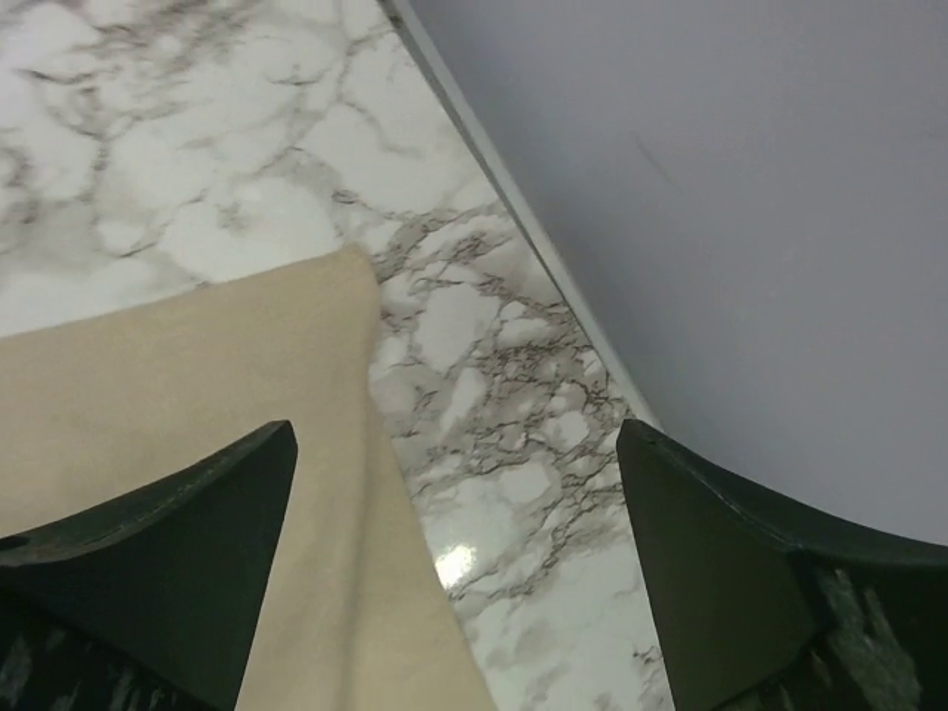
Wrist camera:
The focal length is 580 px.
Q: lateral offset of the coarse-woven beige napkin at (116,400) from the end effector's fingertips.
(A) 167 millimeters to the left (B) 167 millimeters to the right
(A) 167 millimeters to the left
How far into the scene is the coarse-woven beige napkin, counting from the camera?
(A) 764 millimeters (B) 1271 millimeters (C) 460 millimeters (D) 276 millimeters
(D) 276 millimeters
